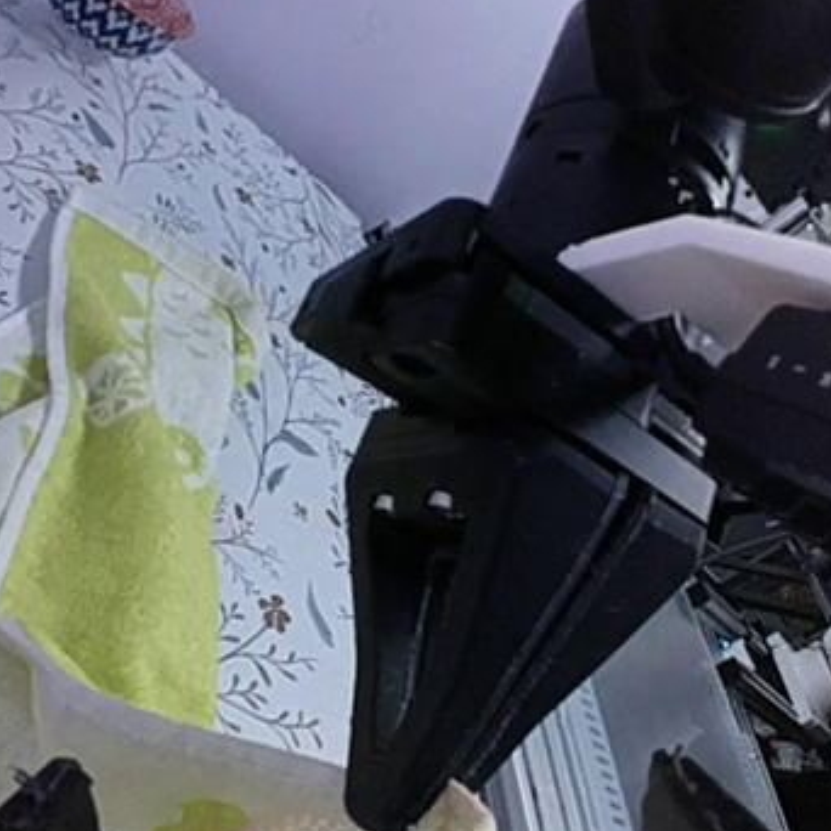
Query: Is the lime-yellow terry towel at (98,586) within a radius of 10 in around the gripper fingertips? Return a boolean.
Result: true
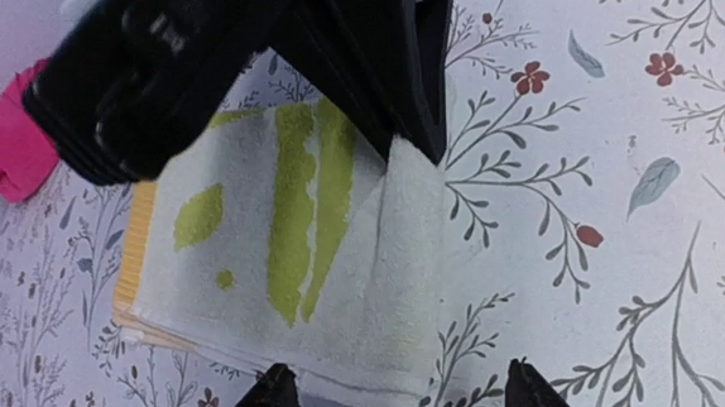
Query: Is the towel at (296,248) within a radius of 8.3 in around the gripper fingertips? Return a boolean.
Result: true
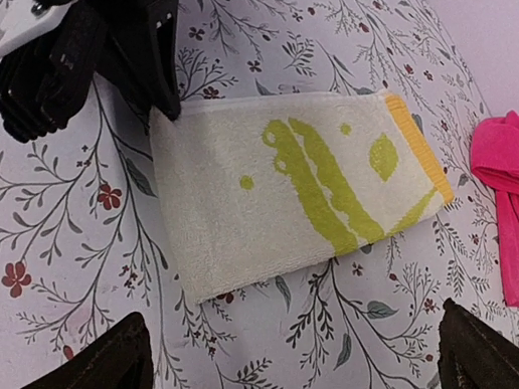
Query: Is the towel at (286,182) within a radius of 4 in around the gripper fingertips? Return a boolean.
Result: false
